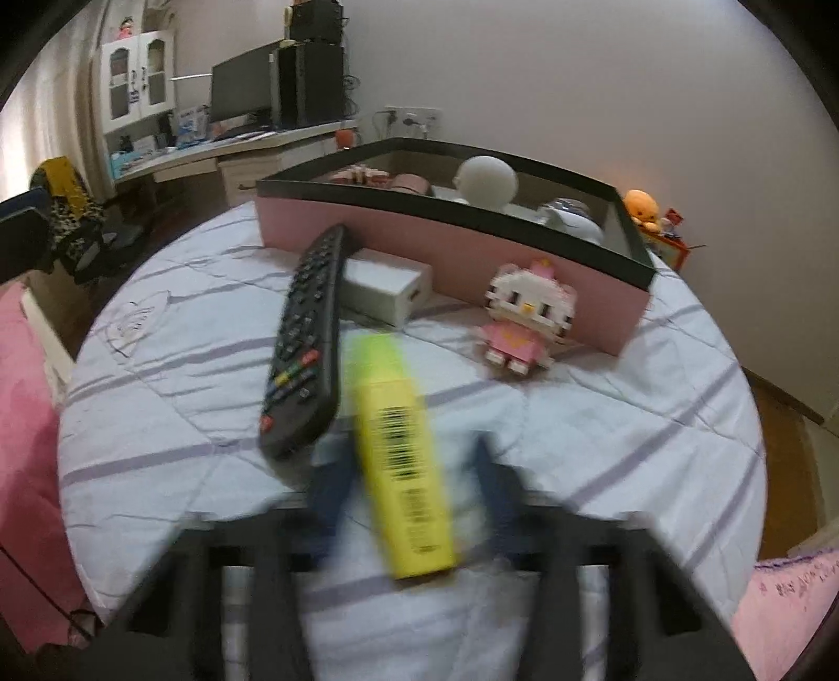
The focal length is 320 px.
Prompt: I'm curious how wide the yellow highlighter at 399,435 is. Answer in mm.
Response: 26mm

Prompt: The black remote at 304,341 from the small white box at 386,286, distance? Answer in mm.
Response: 56mm

Prompt: Report the depth value at the yellow highlighter at 399,435. Answer in mm.
Response: 102mm

Prompt: How far is the black remote at 304,341 from me, looking through this camera? Answer in mm.
Response: 123mm

